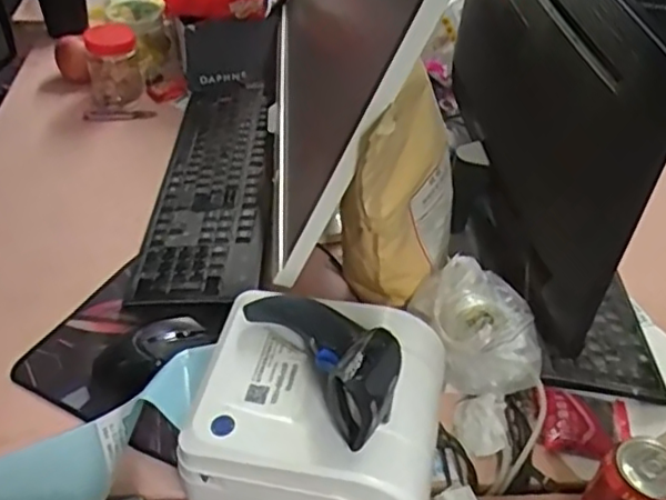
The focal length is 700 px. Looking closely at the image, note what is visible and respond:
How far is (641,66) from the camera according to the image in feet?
1.65

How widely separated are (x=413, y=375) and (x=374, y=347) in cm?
8.8

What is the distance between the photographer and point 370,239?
65.4 centimetres

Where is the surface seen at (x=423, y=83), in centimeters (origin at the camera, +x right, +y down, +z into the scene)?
(8.5, -15.6, 65.3)

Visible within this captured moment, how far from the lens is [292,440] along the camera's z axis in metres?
0.52

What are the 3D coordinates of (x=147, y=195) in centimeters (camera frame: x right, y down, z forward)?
(-23.0, -6.8, 86.1)

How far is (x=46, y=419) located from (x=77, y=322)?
11.4 cm

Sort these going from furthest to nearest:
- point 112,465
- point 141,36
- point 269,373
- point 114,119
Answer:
point 141,36 → point 114,119 → point 112,465 → point 269,373

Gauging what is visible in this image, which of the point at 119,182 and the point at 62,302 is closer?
the point at 62,302

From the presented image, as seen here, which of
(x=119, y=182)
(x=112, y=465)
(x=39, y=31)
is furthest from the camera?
(x=39, y=31)

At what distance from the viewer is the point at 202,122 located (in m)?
1.06

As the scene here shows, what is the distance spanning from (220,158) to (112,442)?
0.41 meters

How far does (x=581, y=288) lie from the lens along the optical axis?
620mm

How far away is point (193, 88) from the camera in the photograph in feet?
3.60

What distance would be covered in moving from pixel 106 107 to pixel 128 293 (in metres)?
0.40

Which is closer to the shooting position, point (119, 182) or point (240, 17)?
point (119, 182)

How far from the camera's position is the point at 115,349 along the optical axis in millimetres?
697

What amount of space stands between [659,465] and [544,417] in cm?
13.6

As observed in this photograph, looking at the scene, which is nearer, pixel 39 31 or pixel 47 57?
pixel 47 57

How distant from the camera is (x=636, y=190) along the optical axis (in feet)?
1.76

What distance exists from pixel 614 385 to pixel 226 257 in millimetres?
431

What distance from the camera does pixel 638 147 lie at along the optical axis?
51.9 centimetres

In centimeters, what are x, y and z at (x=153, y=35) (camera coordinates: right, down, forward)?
(-29.6, -35.5, 114.9)
